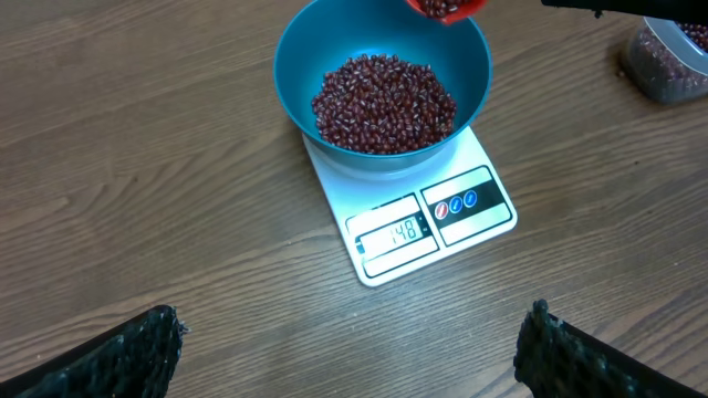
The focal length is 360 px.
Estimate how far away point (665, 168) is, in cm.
34.7
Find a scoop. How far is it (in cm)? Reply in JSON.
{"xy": [448, 20], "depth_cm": 22.2}
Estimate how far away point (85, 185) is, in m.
0.362
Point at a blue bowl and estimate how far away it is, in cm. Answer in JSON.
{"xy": [340, 29], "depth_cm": 32.7}
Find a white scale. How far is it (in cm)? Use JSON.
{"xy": [416, 213], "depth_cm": 32.0}
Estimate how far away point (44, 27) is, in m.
0.441
